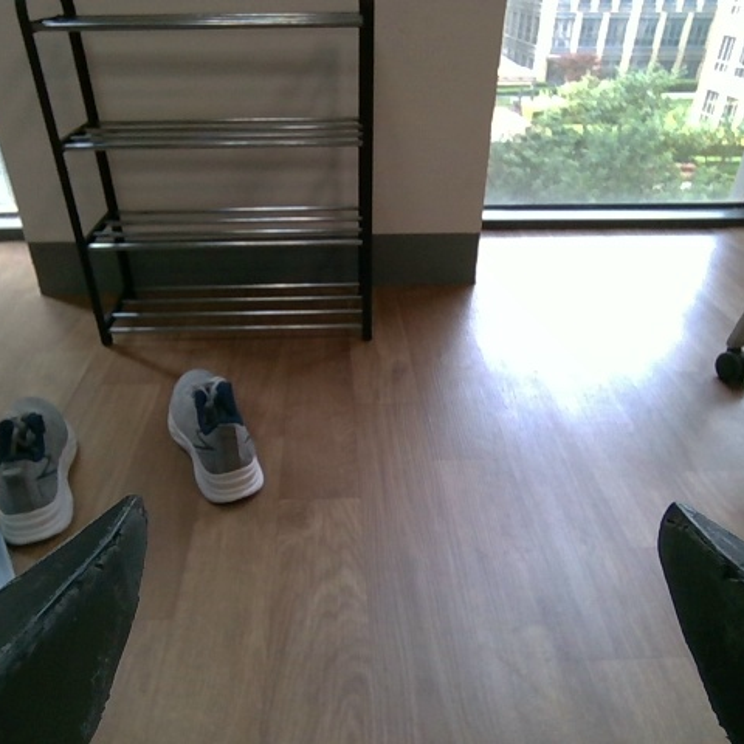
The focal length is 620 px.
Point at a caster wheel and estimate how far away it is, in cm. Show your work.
Pixel: (737, 368)
Edges: (736, 347), (736, 386)
Span in pixels = 386 - 347 = 39 px
Physical span ≈ 6.6 cm
Depth = focal length × physical span / span in pixels = 620 × 6.6 / 39 = 104.9 cm
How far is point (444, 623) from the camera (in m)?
0.658
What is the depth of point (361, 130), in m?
0.999
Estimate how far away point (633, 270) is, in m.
1.423
